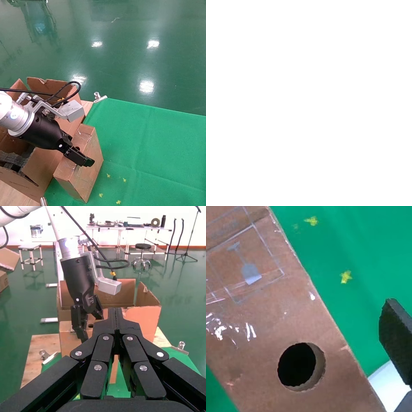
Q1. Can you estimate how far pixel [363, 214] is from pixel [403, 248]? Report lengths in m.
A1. 0.072 meters

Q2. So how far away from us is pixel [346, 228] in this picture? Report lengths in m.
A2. 0.372 meters

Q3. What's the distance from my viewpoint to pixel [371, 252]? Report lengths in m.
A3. 0.390 meters

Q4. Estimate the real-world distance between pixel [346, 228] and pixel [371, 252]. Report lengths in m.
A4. 0.045 meters

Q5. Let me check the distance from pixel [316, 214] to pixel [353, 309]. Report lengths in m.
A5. 0.127 meters

